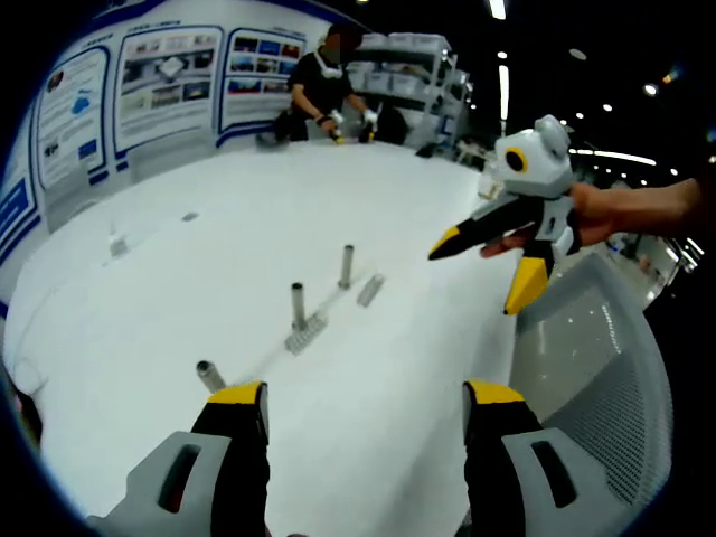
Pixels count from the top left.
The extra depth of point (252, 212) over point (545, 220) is 26.5 centimeters.
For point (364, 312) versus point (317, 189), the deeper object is point (317, 189).
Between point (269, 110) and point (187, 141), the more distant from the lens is point (269, 110).
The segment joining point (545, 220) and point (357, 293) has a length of 22.6 centimeters.
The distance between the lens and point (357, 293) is 29.4 centimeters.
